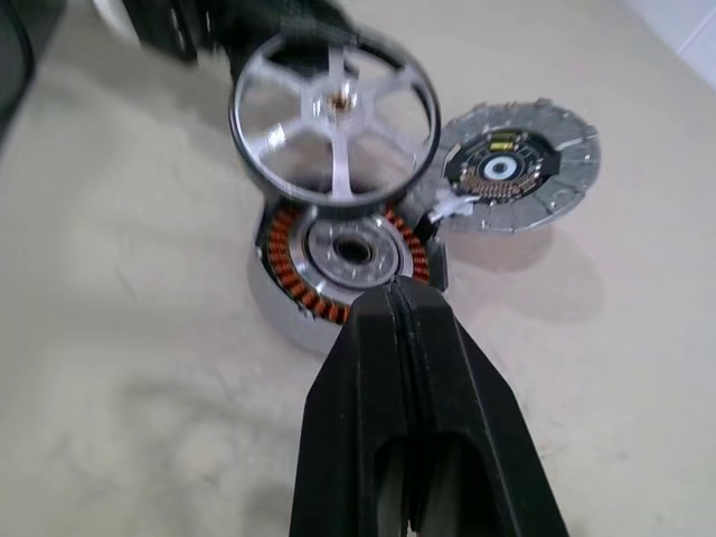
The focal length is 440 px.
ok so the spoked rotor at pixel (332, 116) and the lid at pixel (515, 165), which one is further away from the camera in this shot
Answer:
The lid.
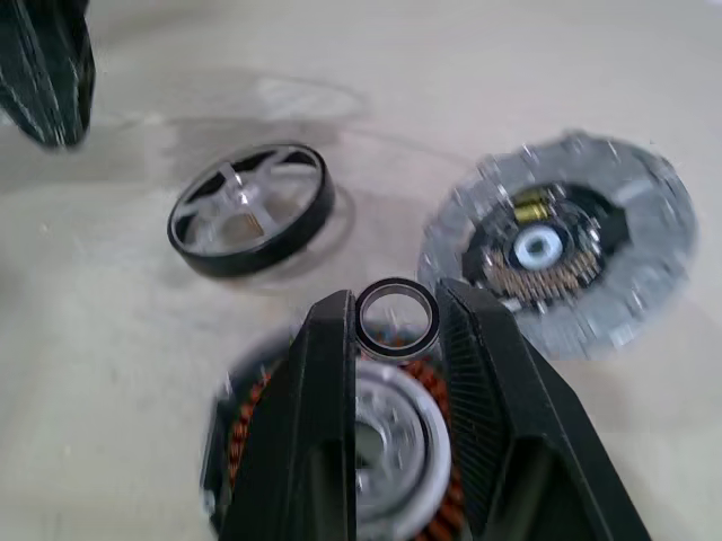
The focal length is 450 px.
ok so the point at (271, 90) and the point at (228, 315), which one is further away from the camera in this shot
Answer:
The point at (271, 90).
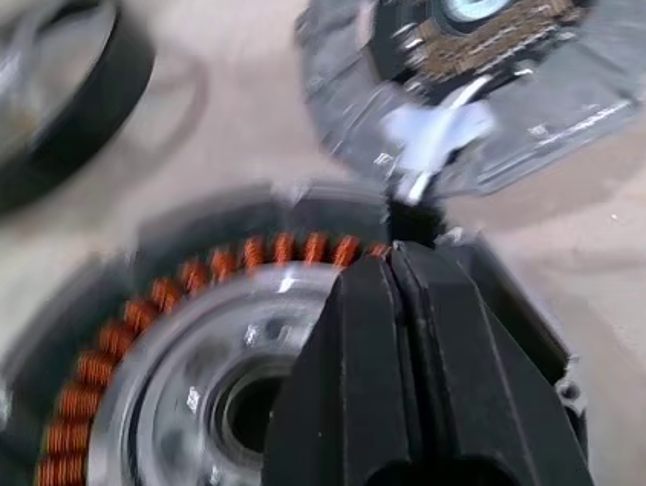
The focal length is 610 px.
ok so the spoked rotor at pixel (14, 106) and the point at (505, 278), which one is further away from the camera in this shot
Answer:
The spoked rotor at pixel (14, 106).
